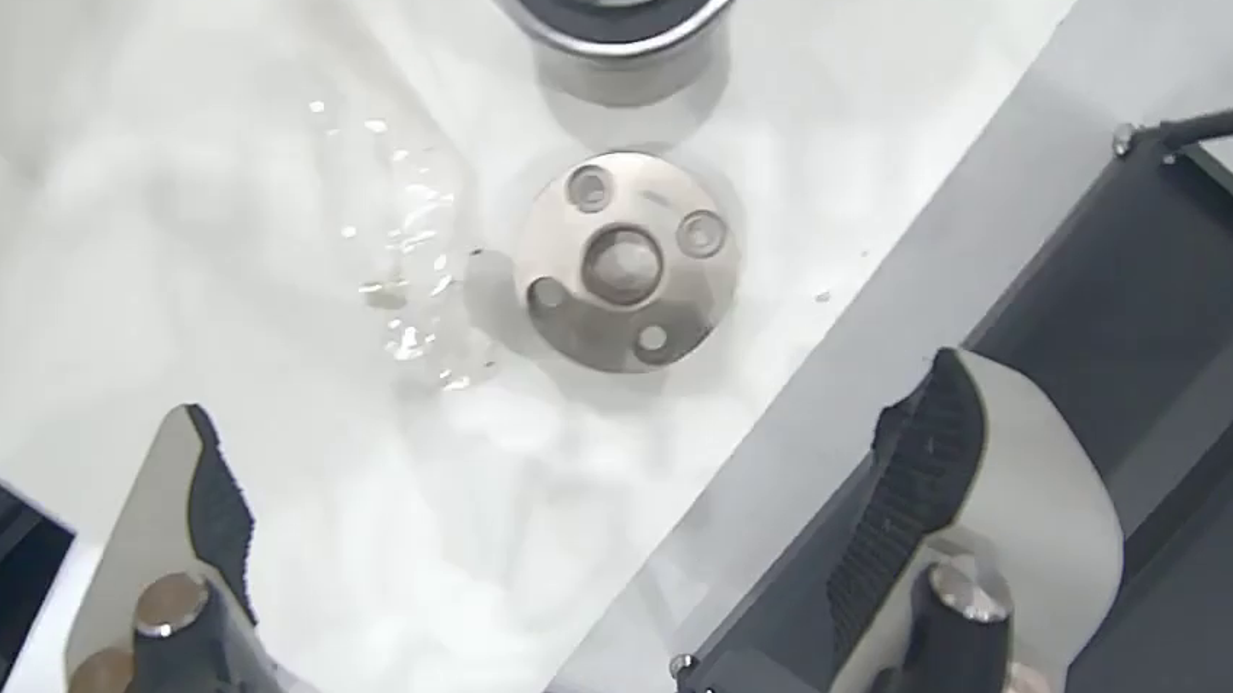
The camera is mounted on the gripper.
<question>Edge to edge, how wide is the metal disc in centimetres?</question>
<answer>5.6 cm.</answer>
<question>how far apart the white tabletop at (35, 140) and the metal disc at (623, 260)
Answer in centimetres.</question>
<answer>18.8 cm.</answer>
